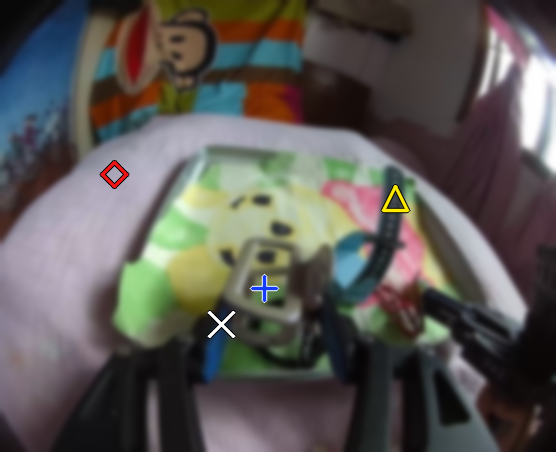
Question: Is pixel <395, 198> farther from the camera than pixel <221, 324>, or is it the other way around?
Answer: Pixel <395, 198>

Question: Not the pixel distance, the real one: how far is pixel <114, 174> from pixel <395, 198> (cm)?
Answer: 25.5 cm

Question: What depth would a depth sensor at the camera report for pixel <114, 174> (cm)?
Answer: 17.0 cm

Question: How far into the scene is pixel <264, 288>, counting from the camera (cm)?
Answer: 15.9 cm

